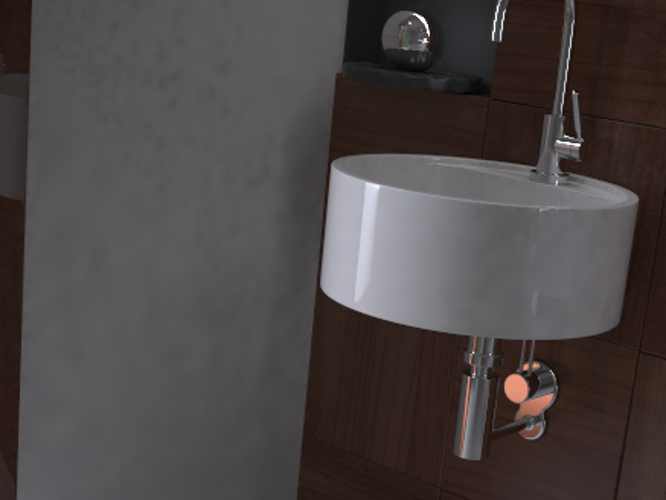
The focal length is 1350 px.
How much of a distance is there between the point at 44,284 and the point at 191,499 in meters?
0.50

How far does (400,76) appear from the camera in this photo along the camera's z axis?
2.06 metres

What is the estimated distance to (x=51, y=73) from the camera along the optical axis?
185 cm

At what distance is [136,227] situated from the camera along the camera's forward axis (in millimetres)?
2010

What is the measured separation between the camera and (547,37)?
1.99 m

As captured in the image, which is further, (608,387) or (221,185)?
(221,185)

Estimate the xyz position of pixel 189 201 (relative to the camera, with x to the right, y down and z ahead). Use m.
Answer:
(-0.22, -0.07, 2.08)

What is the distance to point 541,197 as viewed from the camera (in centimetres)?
192

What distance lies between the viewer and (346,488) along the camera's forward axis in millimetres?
2332

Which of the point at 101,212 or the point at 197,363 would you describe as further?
the point at 197,363

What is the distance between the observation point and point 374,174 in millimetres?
1958

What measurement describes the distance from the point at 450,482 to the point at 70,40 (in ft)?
2.98

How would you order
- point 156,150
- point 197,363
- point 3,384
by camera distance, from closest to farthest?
point 3,384, point 156,150, point 197,363

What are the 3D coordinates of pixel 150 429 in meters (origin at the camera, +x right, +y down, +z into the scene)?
(-0.29, 0.28, 2.11)

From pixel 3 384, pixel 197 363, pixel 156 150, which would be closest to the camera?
pixel 3 384

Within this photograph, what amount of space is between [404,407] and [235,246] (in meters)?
0.39

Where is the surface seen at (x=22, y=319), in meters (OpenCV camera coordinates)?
(-0.43, 0.10, 1.89)

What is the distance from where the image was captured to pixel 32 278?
1.89 meters

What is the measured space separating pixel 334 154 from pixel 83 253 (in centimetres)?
52

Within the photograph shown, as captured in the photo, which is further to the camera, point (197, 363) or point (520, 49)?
point (197, 363)

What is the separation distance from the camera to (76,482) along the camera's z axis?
2.02 meters

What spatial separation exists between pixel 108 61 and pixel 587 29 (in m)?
0.68

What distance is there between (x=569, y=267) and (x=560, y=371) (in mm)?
388
